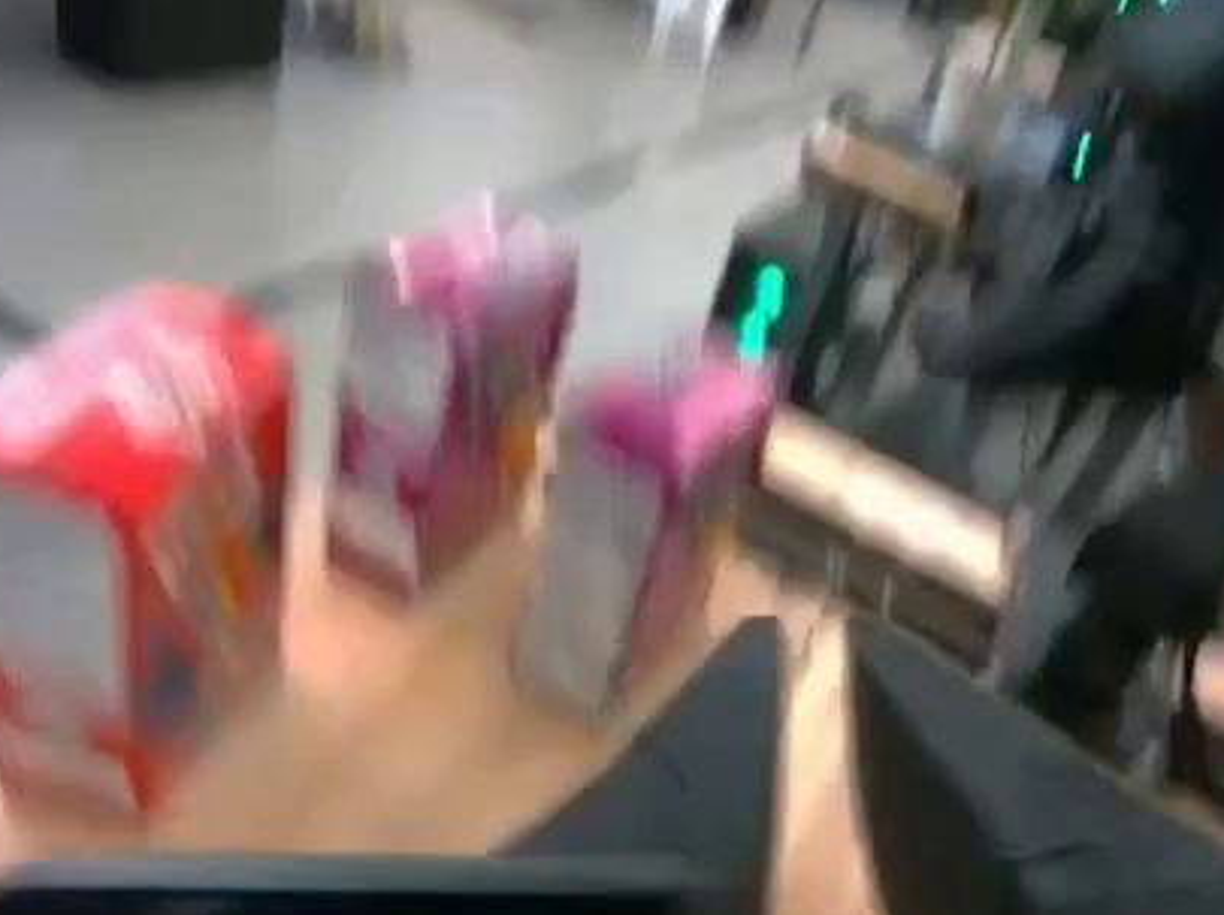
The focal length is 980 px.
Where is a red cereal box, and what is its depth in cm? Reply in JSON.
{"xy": [113, 445], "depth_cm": 21.0}
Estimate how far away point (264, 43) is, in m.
3.126
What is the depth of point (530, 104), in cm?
385.6
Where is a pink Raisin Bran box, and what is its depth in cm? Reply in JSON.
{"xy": [663, 430], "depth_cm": 28.2}
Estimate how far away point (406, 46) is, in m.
3.934
